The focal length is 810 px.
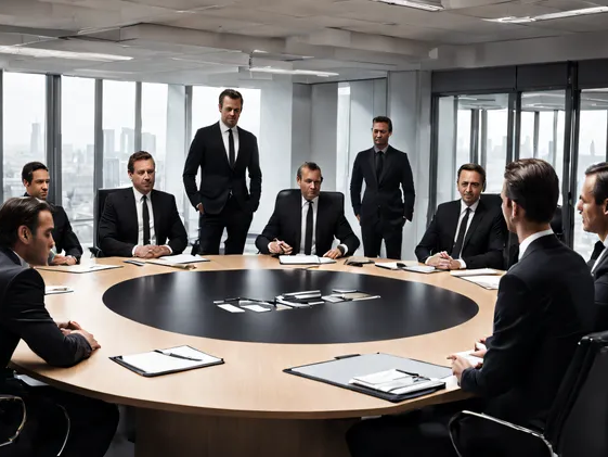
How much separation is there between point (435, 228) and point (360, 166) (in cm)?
298

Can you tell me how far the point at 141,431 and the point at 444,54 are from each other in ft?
28.9

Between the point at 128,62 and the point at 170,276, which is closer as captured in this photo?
the point at 170,276

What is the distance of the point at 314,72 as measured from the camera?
445 inches

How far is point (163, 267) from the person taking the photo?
555 cm

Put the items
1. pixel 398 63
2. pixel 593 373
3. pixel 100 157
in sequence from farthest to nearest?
pixel 100 157 > pixel 398 63 > pixel 593 373

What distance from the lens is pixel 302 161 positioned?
43.1 feet

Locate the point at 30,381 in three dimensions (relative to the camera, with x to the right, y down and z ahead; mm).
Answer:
(-1524, 853, 4485)

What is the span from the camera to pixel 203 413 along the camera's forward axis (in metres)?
2.61

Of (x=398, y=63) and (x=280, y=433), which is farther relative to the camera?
(x=398, y=63)

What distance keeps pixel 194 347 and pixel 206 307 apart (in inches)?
33.1

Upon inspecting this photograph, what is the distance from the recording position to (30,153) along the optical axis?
1213 centimetres

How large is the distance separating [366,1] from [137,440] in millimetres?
5159

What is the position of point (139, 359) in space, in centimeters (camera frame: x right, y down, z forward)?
(-63, 50, 308)

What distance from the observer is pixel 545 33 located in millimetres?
9568

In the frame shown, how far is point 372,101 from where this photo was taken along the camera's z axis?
1232 centimetres

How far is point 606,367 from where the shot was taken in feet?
8.55

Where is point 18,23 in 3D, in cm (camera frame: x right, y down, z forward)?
(-289, -208, 816)

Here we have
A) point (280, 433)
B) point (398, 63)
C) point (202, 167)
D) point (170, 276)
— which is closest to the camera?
point (280, 433)

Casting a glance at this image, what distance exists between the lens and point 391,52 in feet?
33.1

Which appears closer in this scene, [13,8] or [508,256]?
[508,256]

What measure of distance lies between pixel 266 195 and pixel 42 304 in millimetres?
10667

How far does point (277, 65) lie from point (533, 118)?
3482mm
